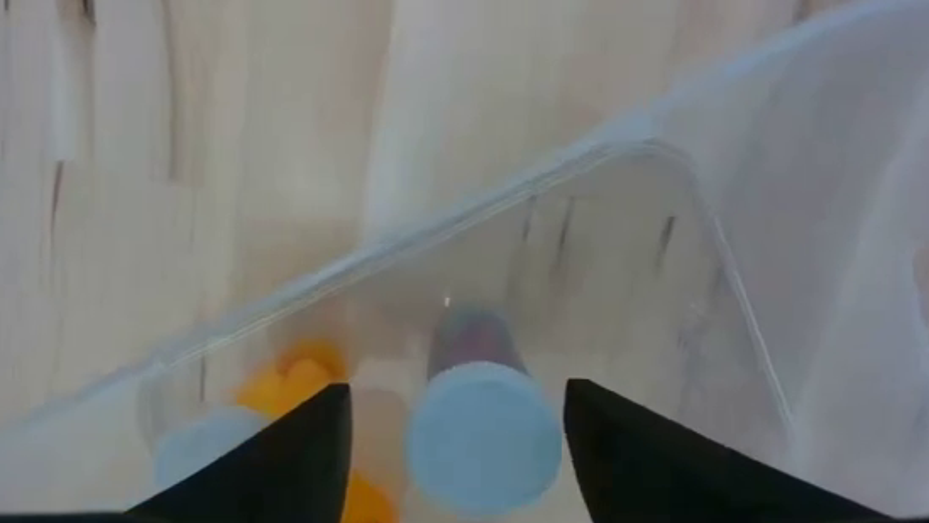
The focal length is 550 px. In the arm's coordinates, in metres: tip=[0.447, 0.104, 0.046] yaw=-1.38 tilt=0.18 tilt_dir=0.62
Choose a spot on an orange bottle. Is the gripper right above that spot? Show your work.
Orange bottle: at (302, 379)
Where the gripper would land: (455, 405)
Gap right in the image ≈ -0.041 m
Gap up in the image ≈ -0.006 m, ignoring height (the point only appears above the landing spot because of the viewpoint)
Image right, in the arm's axes = (cos(yaw), sin(yaw)) = (cos(-1.38), sin(-1.38)) = (0.190, -0.982)
Image up, in the arm's axes = (-sin(yaw), cos(yaw)) = (0.982, 0.190)
Move = gap right × image right + gap up × image up = -0.041 × (0.190, -0.982) + (-0.006) × (0.982, 0.190) = (-0.014, 0.039) m
Target = tip + move = (0.447, 0.104) + (-0.014, 0.039) = (0.433, 0.143) m
Distance to move = √((-0.014)² + 0.039²) = 0.041 m
Lined up (within 0.02 m)? 0.041 ≥ 0.02, so no
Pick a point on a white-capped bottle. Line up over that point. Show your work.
White-capped bottle: at (483, 435)
Where the gripper would land: (455, 405)
Gap right in the image ≈ 0.004 m
Gap up in the image ≈ 0.004 m
Image right, in the arm's axes = (cos(yaw), sin(yaw)) = (cos(-1.38), sin(-1.38)) = (0.190, -0.982)
Image up, in the arm's axes = (-sin(yaw), cos(yaw)) = (0.982, 0.190)
Move = gap right × image right + gap up × image up = 0.004 × (0.190, -0.982) + 0.004 × (0.982, 0.190) = (0.005, -0.003) m
Target = tip + move = (0.447, 0.104) + (0.005, -0.003) = (0.452, 0.101) m
Distance to move = √(0.005² + (-0.003)²) = 0.006 m
Lined up to begin with (within 0.02 m)? 0.006 < 0.02, so yes
